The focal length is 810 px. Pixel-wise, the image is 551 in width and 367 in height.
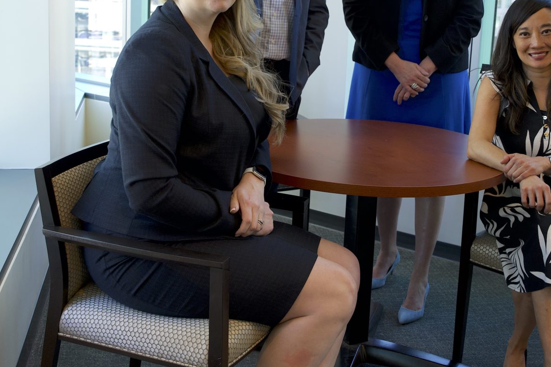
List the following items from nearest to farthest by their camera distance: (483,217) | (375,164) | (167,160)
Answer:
(167,160) → (375,164) → (483,217)

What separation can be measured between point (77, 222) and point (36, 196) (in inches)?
43.1

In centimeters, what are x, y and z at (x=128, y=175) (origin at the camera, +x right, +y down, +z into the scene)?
(-36, -2, 197)

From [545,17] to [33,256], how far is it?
2.05 metres

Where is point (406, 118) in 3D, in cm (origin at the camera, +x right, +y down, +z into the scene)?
(56, -28, 339)

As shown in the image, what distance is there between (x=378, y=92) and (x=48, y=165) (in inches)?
66.9

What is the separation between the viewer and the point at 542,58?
8.53 feet

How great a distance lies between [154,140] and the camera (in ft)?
6.44

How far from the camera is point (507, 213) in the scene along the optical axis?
2725mm

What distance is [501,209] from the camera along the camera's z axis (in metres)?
2.75

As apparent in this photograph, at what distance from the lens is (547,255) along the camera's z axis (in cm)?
258

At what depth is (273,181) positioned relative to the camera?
7.62 ft

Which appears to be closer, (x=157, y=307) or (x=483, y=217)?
(x=157, y=307)

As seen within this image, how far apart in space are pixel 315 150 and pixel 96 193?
74 cm

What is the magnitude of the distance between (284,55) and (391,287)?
1.26 metres

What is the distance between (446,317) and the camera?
344 centimetres

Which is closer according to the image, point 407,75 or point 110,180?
point 110,180

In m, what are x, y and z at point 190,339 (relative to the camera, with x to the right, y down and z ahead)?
(-0.21, 0.38, 2.03)

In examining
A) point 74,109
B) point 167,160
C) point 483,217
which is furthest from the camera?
point 74,109

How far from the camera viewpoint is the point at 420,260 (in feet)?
11.1

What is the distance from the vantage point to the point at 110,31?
556 centimetres

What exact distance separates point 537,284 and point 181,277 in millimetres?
1224

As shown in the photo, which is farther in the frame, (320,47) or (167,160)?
(320,47)
